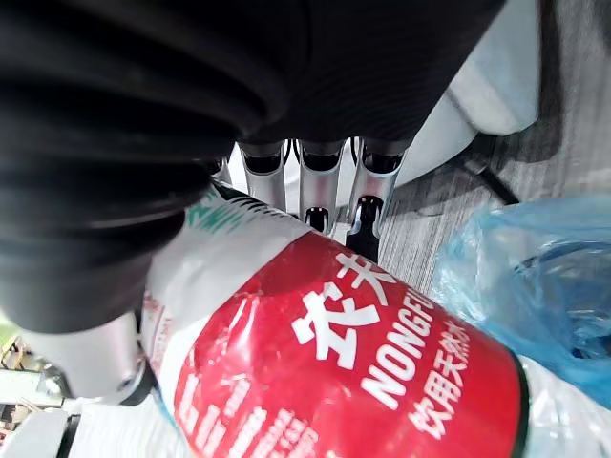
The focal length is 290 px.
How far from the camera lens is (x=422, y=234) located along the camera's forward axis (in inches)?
22.98

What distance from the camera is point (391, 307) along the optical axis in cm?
7.6

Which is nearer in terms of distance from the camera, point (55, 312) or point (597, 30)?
point (55, 312)

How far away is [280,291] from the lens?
7.5 centimetres

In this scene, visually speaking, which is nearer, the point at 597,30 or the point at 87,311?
the point at 87,311

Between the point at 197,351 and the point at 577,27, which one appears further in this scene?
the point at 577,27

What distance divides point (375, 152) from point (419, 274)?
51.1 cm

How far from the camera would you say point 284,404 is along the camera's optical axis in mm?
63

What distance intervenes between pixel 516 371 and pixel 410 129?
0.224 ft

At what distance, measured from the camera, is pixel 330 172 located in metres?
0.13

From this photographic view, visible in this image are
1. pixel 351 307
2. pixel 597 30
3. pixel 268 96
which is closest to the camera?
pixel 268 96

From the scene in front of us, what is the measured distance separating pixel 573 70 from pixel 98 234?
68.3 cm

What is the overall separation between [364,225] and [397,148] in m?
0.05

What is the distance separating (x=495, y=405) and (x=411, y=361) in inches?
0.79

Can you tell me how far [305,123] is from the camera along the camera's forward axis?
0.217 ft

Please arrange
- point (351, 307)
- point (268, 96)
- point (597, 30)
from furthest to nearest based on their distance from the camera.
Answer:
point (597, 30), point (351, 307), point (268, 96)

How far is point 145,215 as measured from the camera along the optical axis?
5.3cm

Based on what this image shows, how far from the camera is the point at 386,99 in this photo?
2.37 inches

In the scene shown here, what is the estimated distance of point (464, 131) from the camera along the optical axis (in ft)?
1.29

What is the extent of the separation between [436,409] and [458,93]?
37.1 cm

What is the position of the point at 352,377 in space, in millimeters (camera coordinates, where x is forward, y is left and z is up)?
(65, -13, -31)

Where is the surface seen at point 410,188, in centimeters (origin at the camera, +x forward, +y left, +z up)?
(64.1, -25.4, 11.5)

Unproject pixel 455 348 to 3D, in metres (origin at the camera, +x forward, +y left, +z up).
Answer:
(0.072, -0.040, -0.027)
